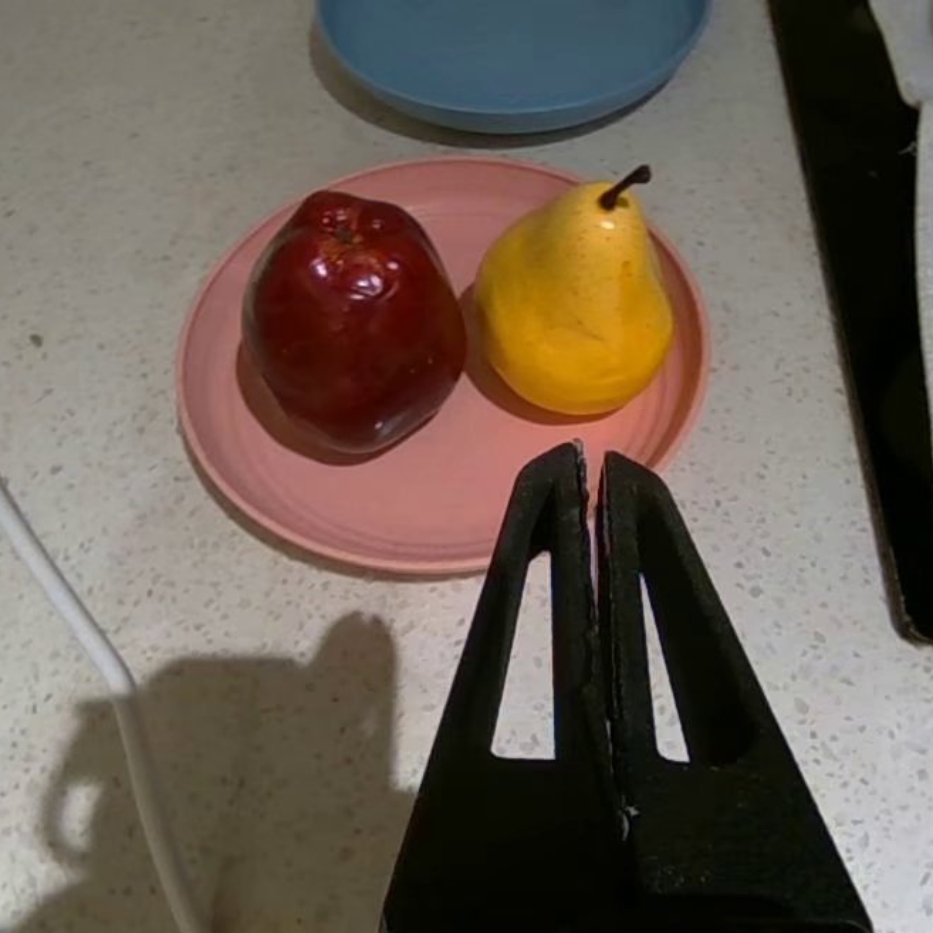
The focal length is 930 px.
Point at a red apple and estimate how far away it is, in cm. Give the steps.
Location: (351, 314)
Edge pixels: (287, 221), (422, 423)
Size in pixels = sqrt((422 - 287)^2 + (423 - 221)^2) = 243 px
Real size ≈ 7.7 cm
Distance = focal length * real size / size in pixels = 930 * 7.7 / 243 = 29.5 cm
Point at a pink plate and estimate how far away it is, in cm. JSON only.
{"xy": [395, 513], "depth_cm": 33.0}
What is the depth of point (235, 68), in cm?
46.0
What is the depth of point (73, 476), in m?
0.344
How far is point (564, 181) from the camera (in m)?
0.389
